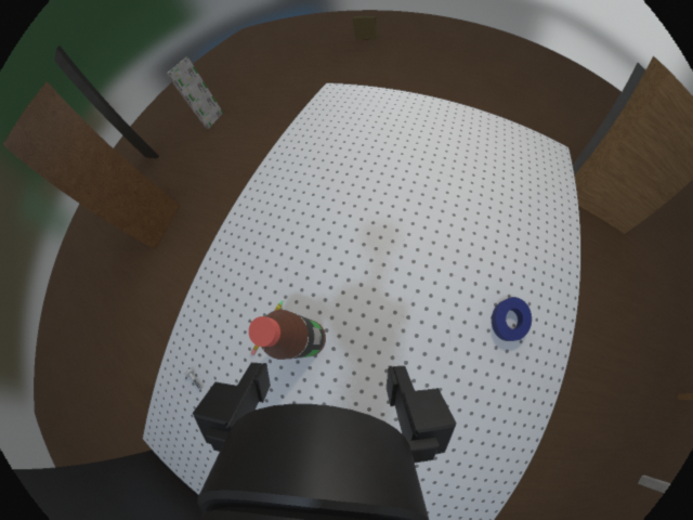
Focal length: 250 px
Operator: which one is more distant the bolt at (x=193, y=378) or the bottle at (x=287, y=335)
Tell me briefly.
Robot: The farther one is the bolt.
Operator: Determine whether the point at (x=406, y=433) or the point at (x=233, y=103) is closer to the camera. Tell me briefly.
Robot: The nearer one is the point at (x=406, y=433).
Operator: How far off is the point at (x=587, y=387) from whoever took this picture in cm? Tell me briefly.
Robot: I'd estimate 66.3 cm.
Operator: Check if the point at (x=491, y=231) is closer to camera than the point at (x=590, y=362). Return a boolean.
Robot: true
